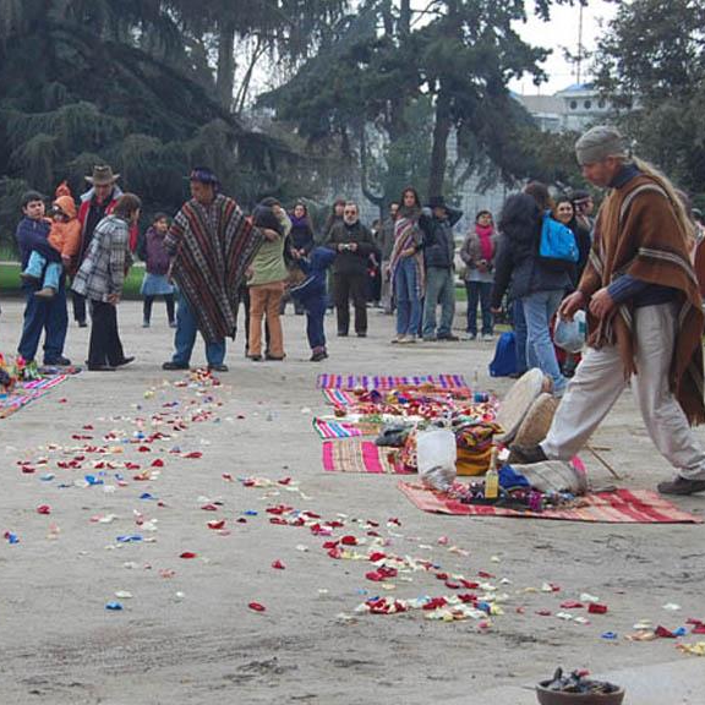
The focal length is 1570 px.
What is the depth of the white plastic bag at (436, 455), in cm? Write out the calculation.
Opposite edges: (439, 427), (439, 490)
Physical span ≈ 36.0 cm
Apparent span = 490 - 427 = 63 px
Depth = focal length × physical span / apparent span = 1570 × 36.0 / 63 = 897.1 cm
